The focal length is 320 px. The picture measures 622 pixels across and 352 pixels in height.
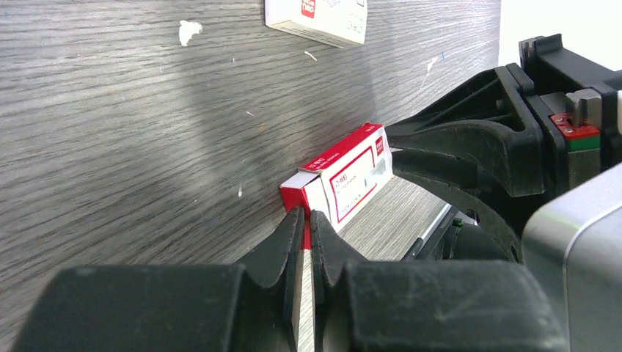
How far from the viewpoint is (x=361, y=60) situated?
0.628 ft

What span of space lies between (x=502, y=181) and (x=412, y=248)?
18.8cm

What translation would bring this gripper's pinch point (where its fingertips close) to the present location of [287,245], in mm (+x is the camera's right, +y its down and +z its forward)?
(-5, 3, -53)

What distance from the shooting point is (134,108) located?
9.7cm

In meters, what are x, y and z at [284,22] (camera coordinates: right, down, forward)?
(-0.010, -0.062, 0.126)

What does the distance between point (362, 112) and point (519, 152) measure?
109 millimetres

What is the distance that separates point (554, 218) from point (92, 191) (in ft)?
0.38

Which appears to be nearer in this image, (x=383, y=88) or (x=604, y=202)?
(x=604, y=202)

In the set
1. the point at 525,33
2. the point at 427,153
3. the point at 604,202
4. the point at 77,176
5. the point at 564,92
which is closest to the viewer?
the point at 604,202

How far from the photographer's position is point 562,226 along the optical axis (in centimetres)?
6.0

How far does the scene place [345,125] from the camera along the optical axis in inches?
7.34

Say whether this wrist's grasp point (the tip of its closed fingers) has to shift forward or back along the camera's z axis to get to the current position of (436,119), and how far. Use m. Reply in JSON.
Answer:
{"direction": "forward", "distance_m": 0.027}

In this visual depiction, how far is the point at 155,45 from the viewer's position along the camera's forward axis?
0.10 m

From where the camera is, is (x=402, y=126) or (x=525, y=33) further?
(x=525, y=33)

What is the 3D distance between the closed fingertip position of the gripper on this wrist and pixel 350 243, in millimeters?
67

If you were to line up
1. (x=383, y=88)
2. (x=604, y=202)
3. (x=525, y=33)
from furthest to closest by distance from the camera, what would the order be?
(x=525, y=33)
(x=383, y=88)
(x=604, y=202)

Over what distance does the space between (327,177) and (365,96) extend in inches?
2.93

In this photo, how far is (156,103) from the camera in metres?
0.10

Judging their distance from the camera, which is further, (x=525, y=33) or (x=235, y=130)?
(x=525, y=33)

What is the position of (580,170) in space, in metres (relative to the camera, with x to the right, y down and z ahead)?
(0.082, -0.002, 0.096)

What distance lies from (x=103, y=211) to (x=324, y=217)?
3.04 inches

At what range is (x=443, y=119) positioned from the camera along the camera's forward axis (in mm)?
175

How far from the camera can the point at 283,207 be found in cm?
15.3

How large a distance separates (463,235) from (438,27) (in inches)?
8.18

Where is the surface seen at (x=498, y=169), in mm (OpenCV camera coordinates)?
(70, -3, 117)

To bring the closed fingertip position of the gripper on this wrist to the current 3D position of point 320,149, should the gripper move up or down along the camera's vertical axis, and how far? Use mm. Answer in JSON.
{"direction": "up", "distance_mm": 33}

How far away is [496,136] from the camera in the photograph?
111 mm
